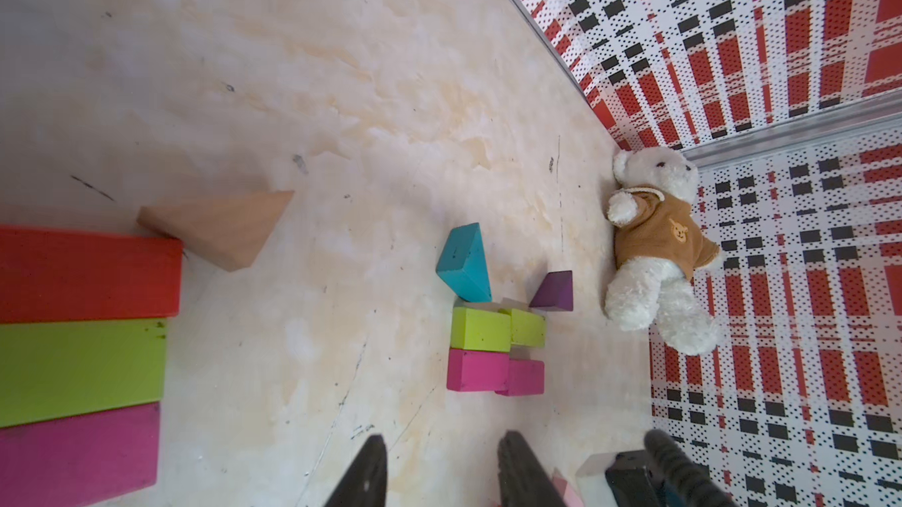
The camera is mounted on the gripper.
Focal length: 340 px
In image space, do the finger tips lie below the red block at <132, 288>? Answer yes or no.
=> yes
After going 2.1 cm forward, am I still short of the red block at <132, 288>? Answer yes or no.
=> yes
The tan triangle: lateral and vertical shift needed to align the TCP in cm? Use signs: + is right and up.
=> -8.8, 3.7
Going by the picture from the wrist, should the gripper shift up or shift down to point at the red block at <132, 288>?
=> up
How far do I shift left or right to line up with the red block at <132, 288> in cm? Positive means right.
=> -11.6
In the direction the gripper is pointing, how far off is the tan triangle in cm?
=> 6.6
